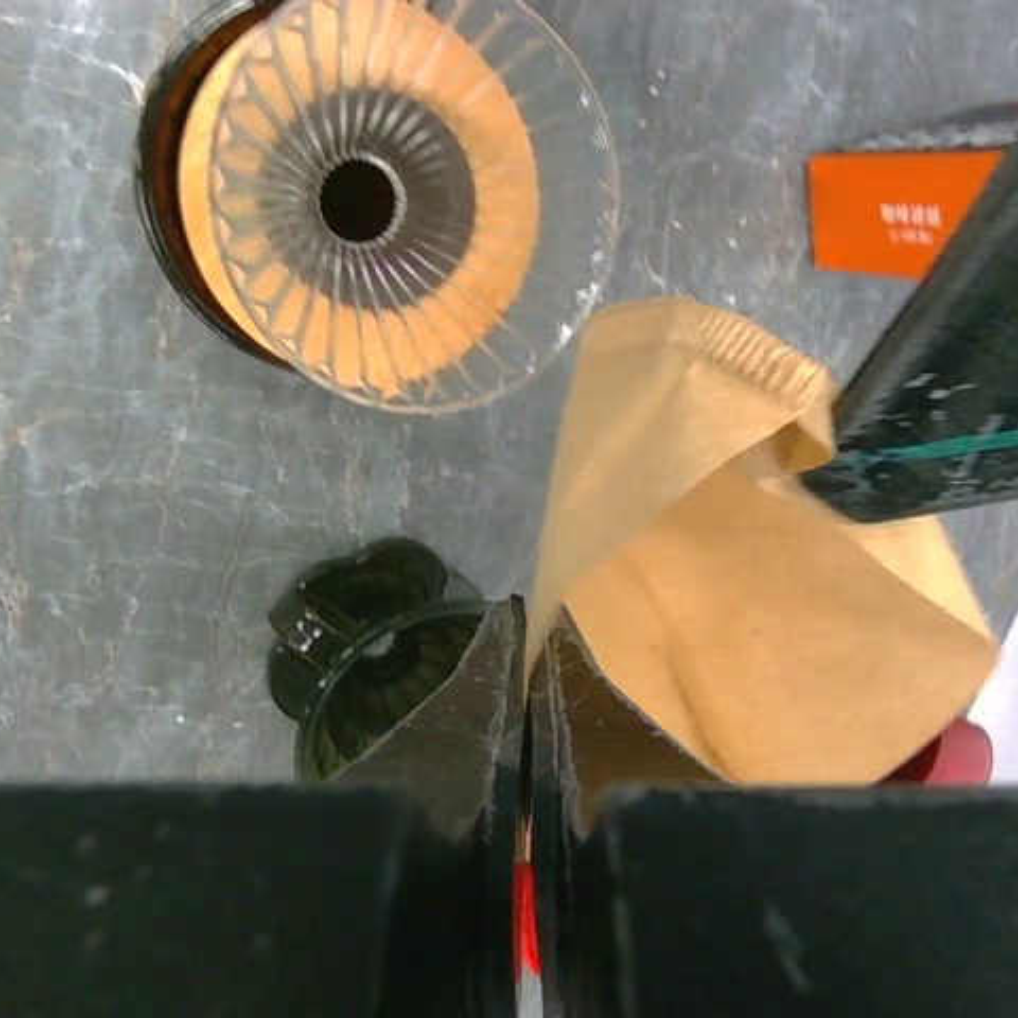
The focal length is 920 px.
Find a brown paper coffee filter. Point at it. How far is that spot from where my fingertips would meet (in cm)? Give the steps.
Where the fingertips would meet: at (528, 615), depth: about 15.0 cm
Brown paper coffee filter: at (353, 47), depth: about 23.9 cm
Ahead = object depth - fingertip depth = 23.9 - 15.0 = 8.9 cm
Right of the fingertips: about -4.7 cm
Down from the fingertips: about -13.9 cm
Distance = sqrt(ahead^2 + right^2 + down^2) = sqrt(8.9^2 + (-4.7)^2 + (-13.9)^2) = 17.2 cm
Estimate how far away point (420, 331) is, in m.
0.267
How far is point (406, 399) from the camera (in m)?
0.263
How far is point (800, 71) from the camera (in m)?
0.410
